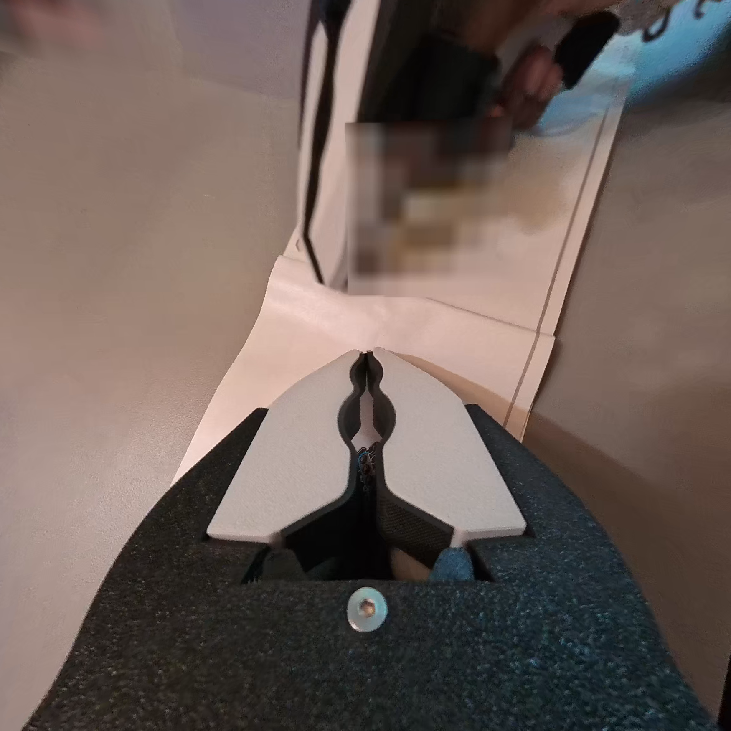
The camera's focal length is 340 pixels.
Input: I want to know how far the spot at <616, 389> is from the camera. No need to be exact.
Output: 13 centimeters
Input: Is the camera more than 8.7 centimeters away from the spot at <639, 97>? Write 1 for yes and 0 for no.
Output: 1
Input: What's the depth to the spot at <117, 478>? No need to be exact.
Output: 15 centimeters
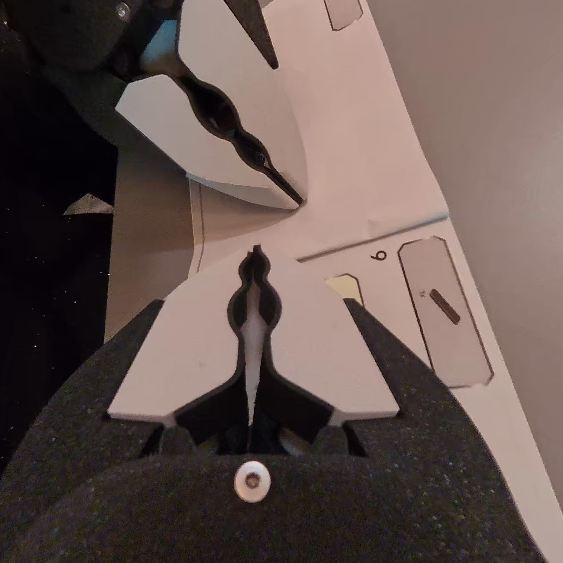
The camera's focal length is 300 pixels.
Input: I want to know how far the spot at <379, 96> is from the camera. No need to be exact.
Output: 15 centimeters
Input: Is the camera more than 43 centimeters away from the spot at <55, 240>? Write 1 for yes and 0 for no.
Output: 0
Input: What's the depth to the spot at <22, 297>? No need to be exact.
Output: 20 centimeters
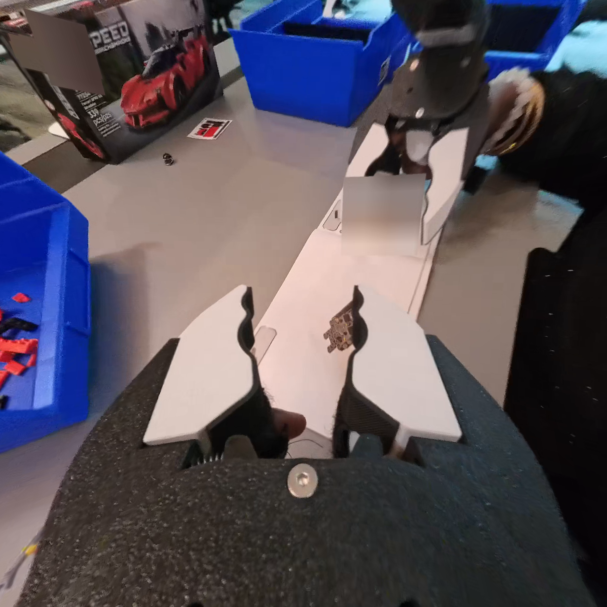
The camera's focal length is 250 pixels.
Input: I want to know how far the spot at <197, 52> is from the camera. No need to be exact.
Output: 42 centimeters
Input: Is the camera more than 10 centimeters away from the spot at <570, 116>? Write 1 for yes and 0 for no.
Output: 1
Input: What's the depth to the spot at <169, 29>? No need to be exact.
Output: 37 centimeters
